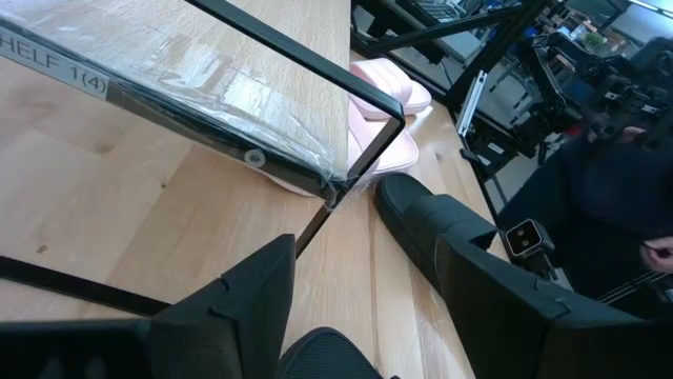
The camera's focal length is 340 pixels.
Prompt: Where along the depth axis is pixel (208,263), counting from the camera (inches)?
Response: Roughly 9.4 inches.

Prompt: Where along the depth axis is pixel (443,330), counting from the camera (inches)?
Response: Roughly 12.5 inches.

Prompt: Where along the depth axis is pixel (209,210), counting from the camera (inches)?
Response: Roughly 10.6 inches.

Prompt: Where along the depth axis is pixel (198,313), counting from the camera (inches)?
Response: Roughly 2.3 inches.

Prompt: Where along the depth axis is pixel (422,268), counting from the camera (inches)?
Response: Roughly 13.8 inches.

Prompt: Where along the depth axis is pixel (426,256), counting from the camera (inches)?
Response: Roughly 13.5 inches.

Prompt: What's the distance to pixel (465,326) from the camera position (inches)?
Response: Roughly 3.5 inches.

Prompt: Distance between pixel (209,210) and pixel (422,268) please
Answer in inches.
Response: Roughly 8.4 inches.

